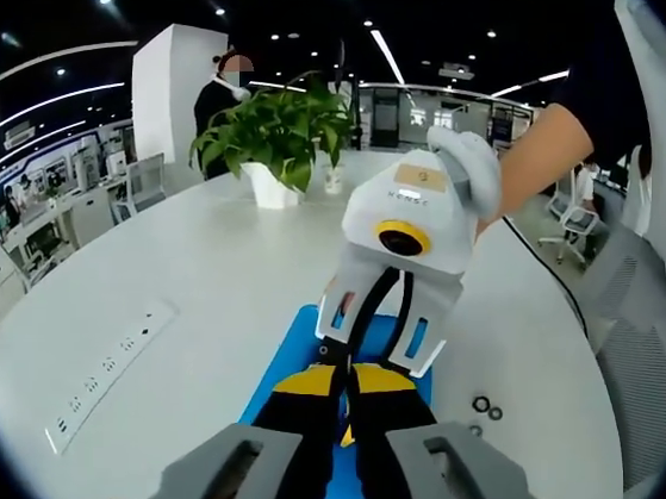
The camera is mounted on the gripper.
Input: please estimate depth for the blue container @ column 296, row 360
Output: Around 0.204 m
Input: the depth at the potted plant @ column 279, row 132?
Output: Around 0.485 m
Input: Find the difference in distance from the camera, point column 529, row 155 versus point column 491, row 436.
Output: Around 0.029 m
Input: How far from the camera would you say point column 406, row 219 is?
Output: Around 0.110 m
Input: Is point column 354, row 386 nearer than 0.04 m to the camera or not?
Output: No
